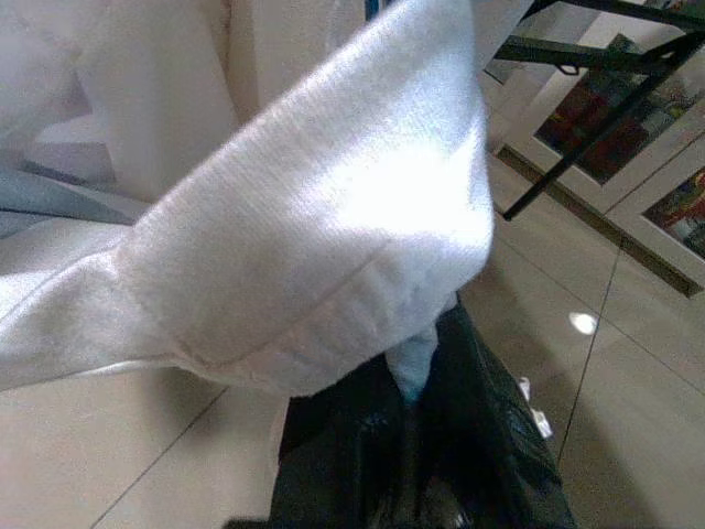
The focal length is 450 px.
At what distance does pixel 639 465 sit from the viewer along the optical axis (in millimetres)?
894

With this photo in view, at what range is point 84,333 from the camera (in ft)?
0.203

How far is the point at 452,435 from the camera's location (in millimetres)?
61

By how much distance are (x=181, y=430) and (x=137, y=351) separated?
699 millimetres

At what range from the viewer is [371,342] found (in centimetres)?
5.9

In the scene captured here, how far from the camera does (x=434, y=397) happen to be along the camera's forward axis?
0.064m

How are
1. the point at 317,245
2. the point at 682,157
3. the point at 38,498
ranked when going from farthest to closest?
the point at 682,157 > the point at 38,498 > the point at 317,245

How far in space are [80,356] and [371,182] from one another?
49 mm

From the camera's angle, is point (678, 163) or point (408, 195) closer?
point (408, 195)

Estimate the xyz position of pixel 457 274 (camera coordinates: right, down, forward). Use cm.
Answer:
(1.4, 0.1, 6.1)

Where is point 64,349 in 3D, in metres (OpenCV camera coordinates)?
(-0.042, 0.012, 0.063)

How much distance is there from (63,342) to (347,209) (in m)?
0.045

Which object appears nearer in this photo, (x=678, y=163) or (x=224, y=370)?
(x=224, y=370)

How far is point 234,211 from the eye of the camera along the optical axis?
2.17 inches

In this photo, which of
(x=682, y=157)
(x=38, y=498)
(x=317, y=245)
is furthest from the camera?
(x=682, y=157)

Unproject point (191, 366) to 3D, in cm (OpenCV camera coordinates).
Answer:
(-2.3, 1.4, 6.3)

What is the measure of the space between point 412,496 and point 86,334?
0.170 feet

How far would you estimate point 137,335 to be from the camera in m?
0.061

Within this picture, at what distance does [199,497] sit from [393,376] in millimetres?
697

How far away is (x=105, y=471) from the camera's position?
2.042 feet

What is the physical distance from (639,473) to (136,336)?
1.099 meters

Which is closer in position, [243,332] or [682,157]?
[243,332]

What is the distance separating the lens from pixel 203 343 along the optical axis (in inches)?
2.37
